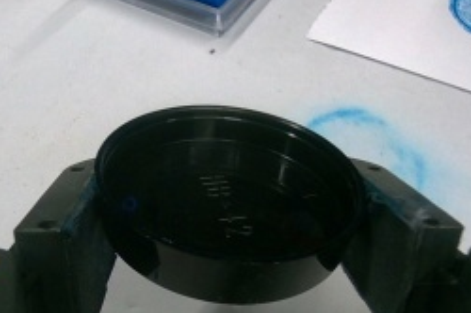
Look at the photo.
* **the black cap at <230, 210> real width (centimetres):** 5.0
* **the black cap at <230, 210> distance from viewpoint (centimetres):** 8.5
